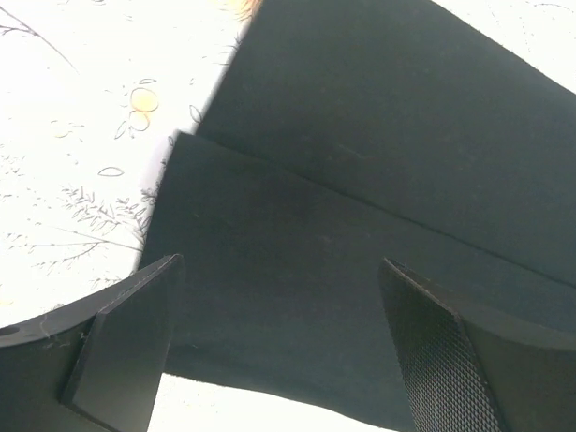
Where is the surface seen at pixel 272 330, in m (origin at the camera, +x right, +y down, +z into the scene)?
(-0.010, 0.069, 0.220)

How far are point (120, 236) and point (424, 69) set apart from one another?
17.5 centimetres

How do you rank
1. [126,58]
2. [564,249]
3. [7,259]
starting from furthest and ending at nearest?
[564,249], [7,259], [126,58]

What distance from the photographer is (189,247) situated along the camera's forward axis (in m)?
0.196

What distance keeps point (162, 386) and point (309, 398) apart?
95mm

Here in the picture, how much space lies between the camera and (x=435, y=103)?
7.39 inches

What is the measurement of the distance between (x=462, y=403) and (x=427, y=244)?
0.142m

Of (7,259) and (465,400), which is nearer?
(465,400)

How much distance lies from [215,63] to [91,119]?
6.4 cm

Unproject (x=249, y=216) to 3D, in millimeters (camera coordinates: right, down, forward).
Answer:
(-20, 0, 195)

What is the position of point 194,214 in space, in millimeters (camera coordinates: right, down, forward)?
(-49, -1, 190)

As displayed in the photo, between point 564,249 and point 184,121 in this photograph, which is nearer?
point 184,121

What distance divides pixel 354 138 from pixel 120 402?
151mm

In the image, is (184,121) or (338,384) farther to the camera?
(338,384)

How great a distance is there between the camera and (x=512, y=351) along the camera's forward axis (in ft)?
0.209

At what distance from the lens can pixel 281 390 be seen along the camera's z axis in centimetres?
23.7

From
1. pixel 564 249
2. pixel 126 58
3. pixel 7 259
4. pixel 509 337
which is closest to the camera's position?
pixel 509 337

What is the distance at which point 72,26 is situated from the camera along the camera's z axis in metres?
0.156

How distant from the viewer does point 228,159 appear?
0.602 ft

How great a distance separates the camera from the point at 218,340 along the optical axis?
218 millimetres

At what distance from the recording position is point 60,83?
162 millimetres

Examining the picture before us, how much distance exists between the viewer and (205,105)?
17.3 centimetres

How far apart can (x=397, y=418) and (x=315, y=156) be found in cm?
19.9
